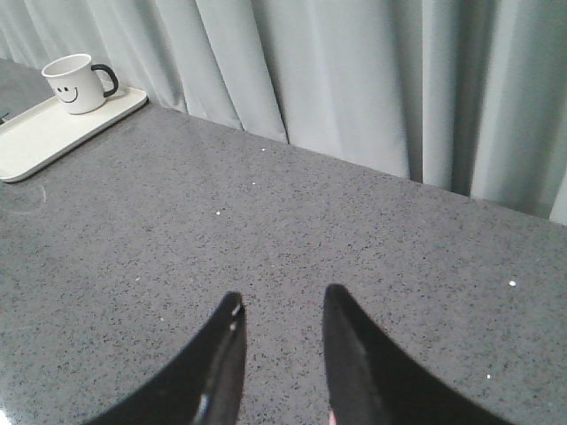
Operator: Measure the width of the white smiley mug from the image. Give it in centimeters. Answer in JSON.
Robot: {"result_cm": 10.4}
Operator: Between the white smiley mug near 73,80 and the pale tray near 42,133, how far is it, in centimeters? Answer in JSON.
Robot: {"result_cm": 11.7}
